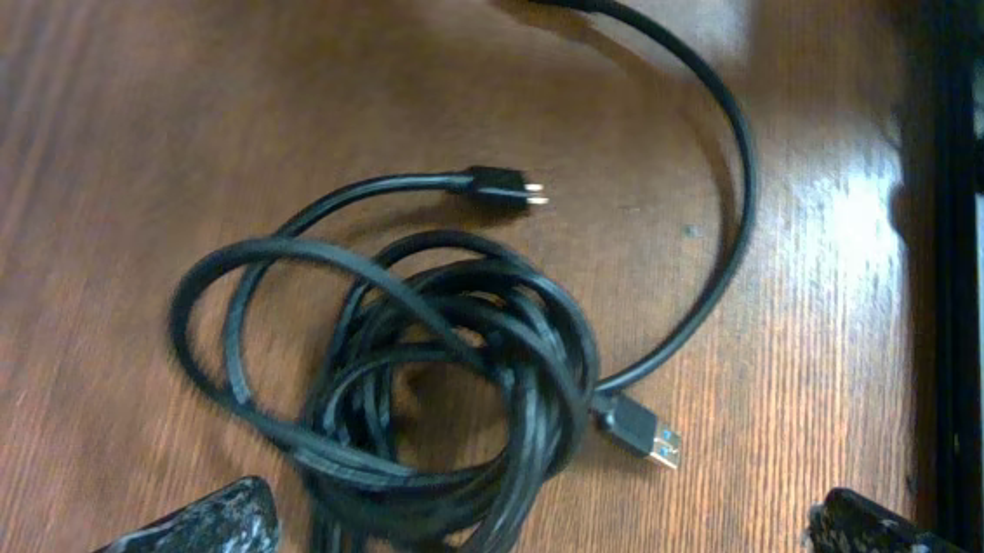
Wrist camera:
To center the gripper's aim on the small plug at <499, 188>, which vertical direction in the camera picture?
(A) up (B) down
A
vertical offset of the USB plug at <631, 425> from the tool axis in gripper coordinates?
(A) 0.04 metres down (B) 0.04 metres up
A
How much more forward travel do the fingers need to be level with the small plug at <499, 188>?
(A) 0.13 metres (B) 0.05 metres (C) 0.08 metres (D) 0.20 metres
A
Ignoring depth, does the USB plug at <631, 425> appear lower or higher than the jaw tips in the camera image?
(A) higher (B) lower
A
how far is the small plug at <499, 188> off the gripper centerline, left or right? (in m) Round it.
0.02 metres left
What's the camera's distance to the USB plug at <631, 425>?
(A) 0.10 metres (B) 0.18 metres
B
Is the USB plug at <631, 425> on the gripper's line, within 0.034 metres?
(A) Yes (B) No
B
